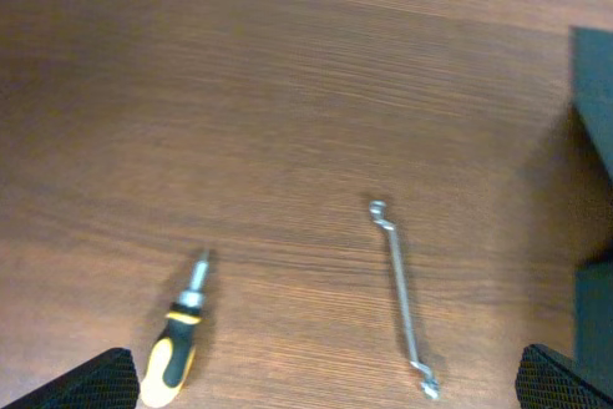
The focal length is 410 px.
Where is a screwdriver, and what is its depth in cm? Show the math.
Location: (167, 369)
Edge pixels: (151, 405), (207, 271)
Size in the image = sqrt((207 - 151)**2 + (405 - 271)**2) = 145 px
Real size ~ 10.7 cm
Depth = focal length * real size / size in the image = 410 * 10.7 / 145 = 30.3 cm
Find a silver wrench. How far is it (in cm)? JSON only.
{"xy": [430, 384], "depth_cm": 31.4}
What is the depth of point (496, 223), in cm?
35.6
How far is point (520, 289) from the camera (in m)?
0.344
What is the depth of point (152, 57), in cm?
37.7
